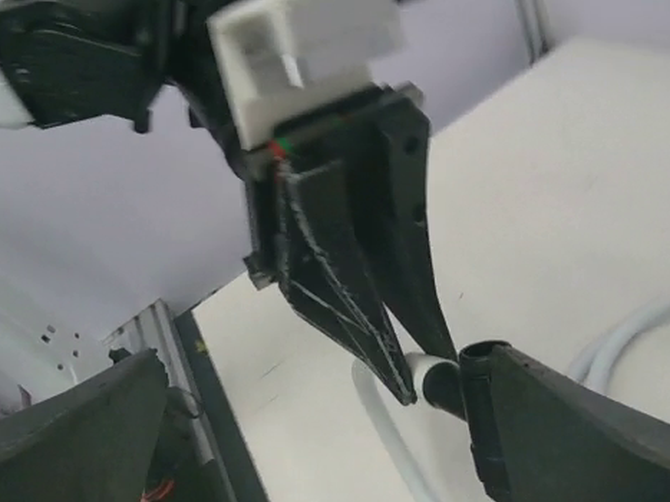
From this vantage point, how far off is the surface at (172, 333)? Roughly is fine. Tell me briefly. It's roughly 0.76 metres from the lens.
From this vantage point, how far off is the surface at (238, 354)? Roughly is fine. Tell me briefly. It's roughly 0.67 metres from the lens.
From this vantage point, how far off is the surface at (195, 286)? Roughly is fine. Tell me briefly. It's roughly 0.87 metres from the lens.
From this vantage point, how far off is the surface at (560, 139)? Roughly is fine. Tell me briefly. It's roughly 0.69 metres from the lens.
From this vantage point, how far off is the surface at (375, 398)? Roughly is fine. Tell me briefly. It's roughly 0.52 metres from the lens.
